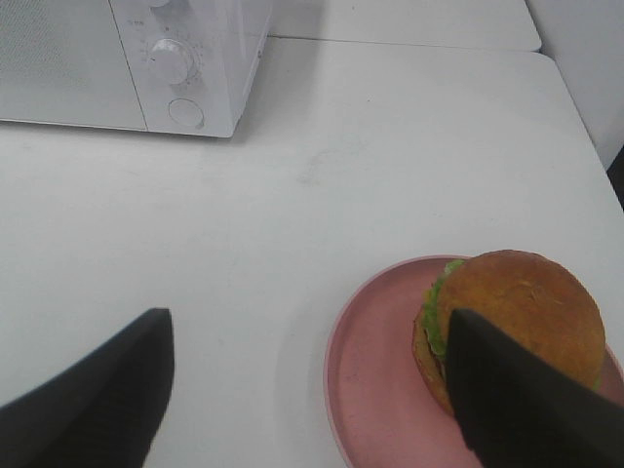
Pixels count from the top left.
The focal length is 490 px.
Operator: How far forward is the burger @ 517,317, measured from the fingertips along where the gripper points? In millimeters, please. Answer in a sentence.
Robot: Along where the gripper points, the separation between its tips and the burger @ 517,317 is 109 mm.
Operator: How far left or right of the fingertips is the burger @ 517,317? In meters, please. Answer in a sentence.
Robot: Measured sideways from the fingers, the position of the burger @ 517,317 is 0.105 m to the right.
